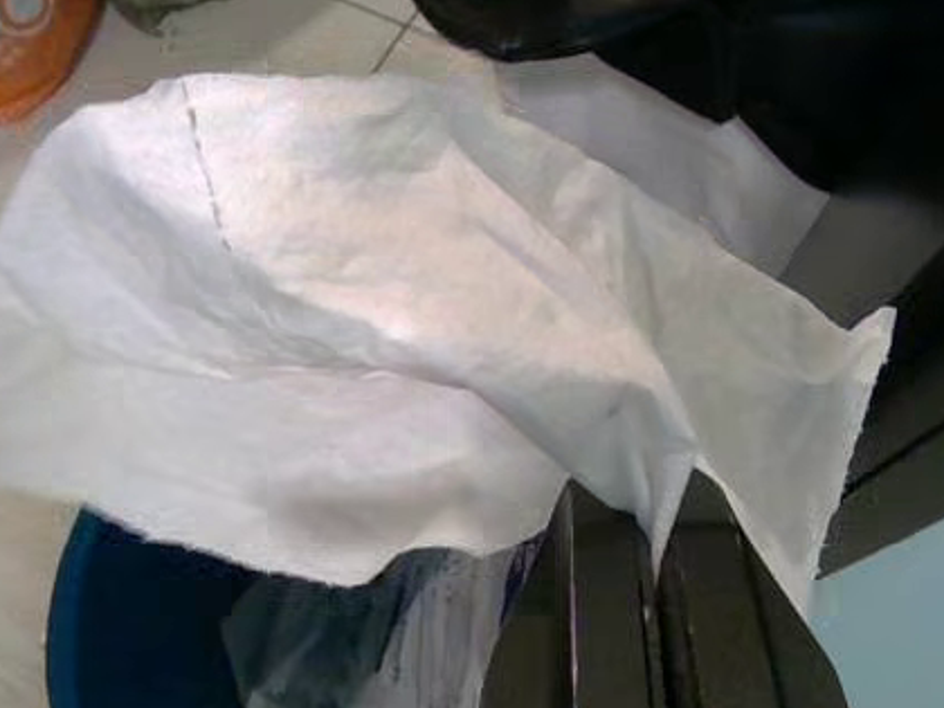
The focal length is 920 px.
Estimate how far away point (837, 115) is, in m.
0.422
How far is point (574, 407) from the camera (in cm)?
9.2
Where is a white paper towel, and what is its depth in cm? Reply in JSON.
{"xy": [318, 329], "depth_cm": 10.9}
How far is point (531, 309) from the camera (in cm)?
10.1
